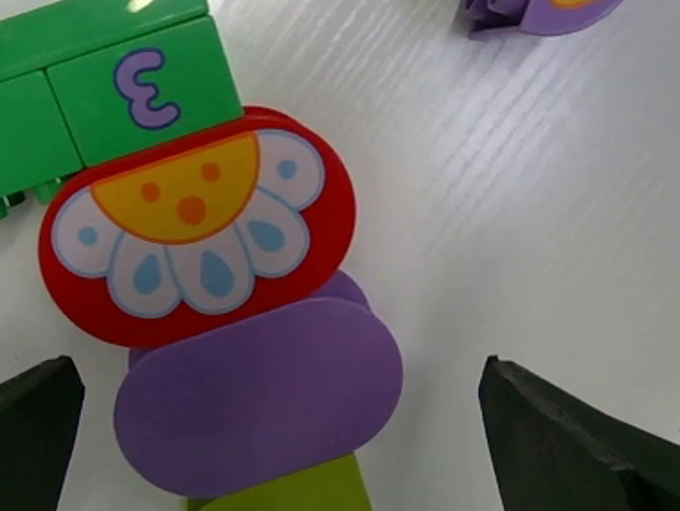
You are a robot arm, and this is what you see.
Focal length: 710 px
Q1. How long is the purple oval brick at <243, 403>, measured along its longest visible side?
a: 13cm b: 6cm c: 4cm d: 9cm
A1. b

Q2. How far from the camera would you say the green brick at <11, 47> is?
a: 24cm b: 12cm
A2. b

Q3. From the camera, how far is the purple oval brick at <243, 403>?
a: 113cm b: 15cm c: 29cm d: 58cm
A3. b

